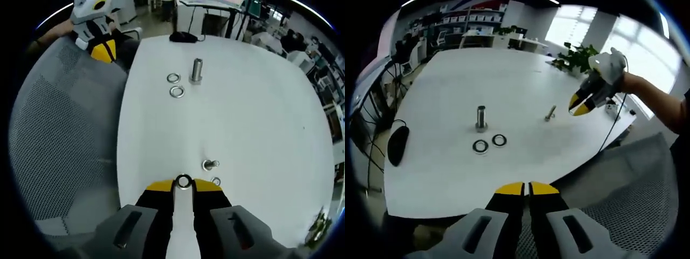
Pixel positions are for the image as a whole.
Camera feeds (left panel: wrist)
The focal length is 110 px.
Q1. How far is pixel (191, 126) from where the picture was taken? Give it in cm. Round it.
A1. 23

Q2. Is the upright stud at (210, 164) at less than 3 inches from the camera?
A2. No

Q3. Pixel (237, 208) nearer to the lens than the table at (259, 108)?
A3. Yes

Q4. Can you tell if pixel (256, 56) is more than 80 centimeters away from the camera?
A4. No

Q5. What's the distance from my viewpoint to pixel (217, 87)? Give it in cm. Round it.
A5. 27

